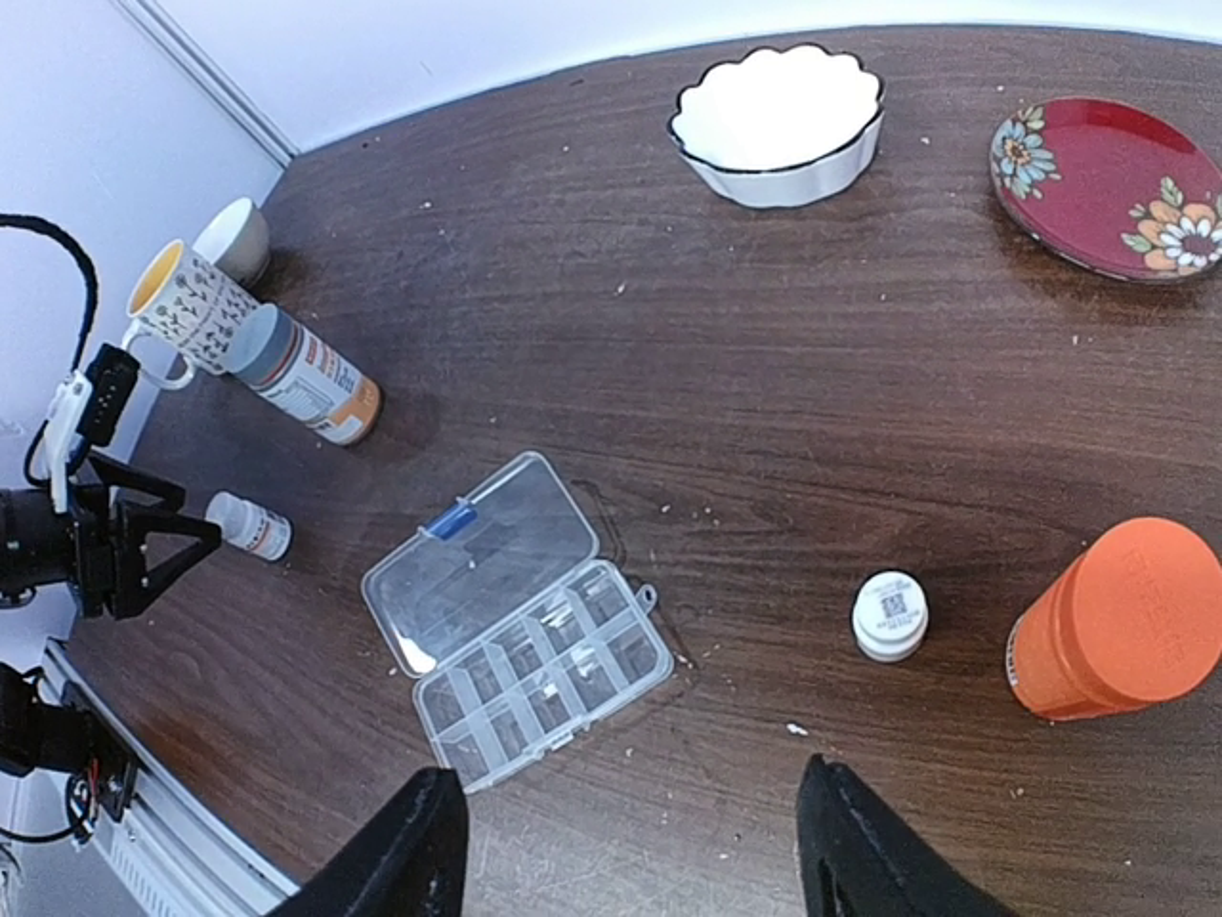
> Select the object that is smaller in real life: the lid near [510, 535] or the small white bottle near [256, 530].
small white bottle
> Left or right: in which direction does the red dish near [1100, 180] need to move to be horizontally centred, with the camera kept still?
left
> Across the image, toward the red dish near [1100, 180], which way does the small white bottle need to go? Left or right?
right
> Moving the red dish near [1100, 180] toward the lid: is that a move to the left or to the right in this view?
left
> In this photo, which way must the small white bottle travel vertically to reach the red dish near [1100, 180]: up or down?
up
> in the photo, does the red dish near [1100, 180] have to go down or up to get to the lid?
down
